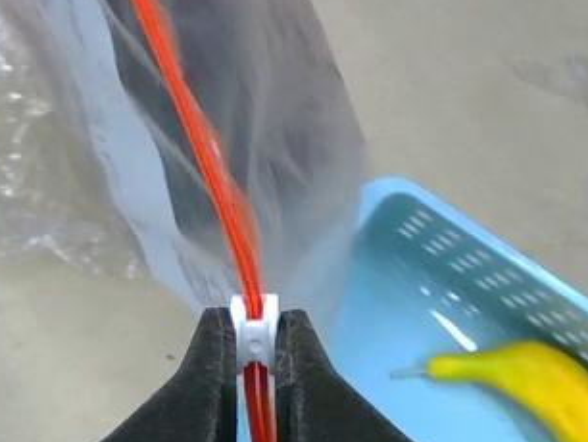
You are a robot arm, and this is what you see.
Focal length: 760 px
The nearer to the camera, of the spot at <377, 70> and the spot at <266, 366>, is the spot at <266, 366>.
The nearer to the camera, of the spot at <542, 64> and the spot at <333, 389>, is the spot at <333, 389>.
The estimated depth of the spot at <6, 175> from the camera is 396 mm.
